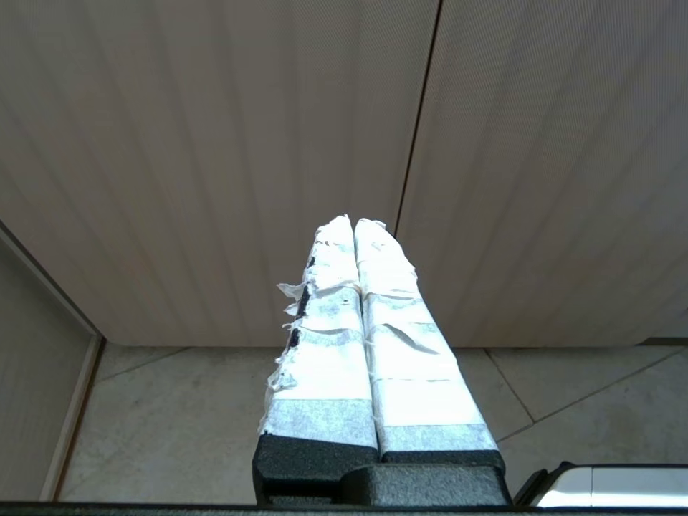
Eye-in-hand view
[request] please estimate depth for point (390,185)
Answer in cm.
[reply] 44.4
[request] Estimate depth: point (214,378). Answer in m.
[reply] 0.766
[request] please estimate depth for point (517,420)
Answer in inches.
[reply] 29.5
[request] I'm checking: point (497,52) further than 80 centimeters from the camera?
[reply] No
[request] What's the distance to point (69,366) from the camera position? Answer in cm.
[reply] 69.7
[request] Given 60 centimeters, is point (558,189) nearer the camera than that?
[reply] Yes
